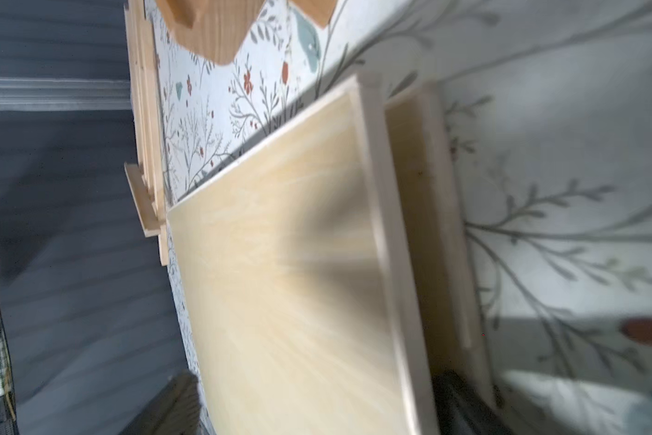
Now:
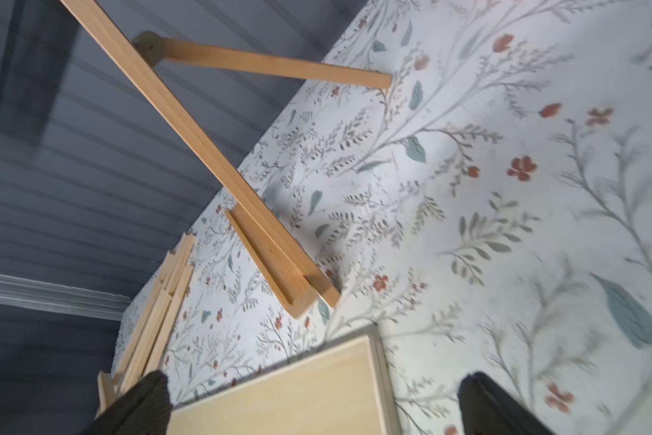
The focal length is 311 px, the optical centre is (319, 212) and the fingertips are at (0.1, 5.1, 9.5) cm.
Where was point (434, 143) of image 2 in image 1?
out of view
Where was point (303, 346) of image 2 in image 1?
[282, 116]
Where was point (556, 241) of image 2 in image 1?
out of view
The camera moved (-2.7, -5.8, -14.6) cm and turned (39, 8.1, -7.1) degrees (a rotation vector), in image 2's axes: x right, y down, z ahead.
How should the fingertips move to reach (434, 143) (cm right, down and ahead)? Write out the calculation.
Match in image 1: out of view, so can't triangulate
Depth ~ 26.2 cm
Right of the camera ~ 9.7 cm
Down from the camera ~ -5.5 cm
From the fingertips = (right, down, depth) - fingertips = (9.7, -5.5, 26.2) - (0.1, 5.1, 9.5) = (9.6, -10.6, 16.7) cm
Between the fingers? no
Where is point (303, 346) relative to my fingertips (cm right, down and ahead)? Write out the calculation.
Match in image 1: (282, 116)
Lens distortion: small
Corrected for the turn = (282, 116) rotated by (-39, -8.1, 7.1) degrees = (232, 330)
Shift in x = 232 - 303 = -71 px
Pixels from centre = 232 - 319 = -87 px
Depth = (focal length * move right - pixels from centre * move ahead) / shift = (311 * (-2.7) - (-87) * (-14.6)) / (-71) = (-839.7 - 1270.2) / (-71) = -2109.9 / (-71) = 29.7 cm
Right of the camera ~ -1.6 cm
Down from the camera ~ 12.0 cm
From the fingertips = (right, down, depth) - fingertips = (-1.6, 12.0, 29.7) - (0.1, 5.1, 9.5) = (-1.7, 6.9, 20.2) cm
Between the fingers? no
